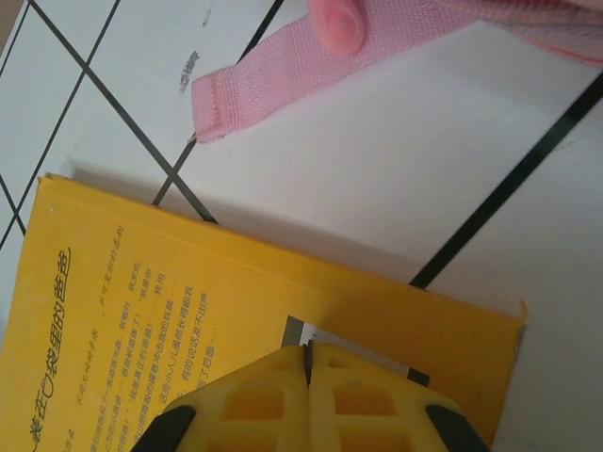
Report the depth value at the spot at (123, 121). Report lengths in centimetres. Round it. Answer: 17
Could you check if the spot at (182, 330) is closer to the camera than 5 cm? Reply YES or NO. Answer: NO.
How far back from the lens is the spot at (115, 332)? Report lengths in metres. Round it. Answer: 0.14
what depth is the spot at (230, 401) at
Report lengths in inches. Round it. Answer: 3
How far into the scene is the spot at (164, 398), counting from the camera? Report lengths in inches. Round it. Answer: 5
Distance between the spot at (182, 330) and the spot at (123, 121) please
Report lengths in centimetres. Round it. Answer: 11
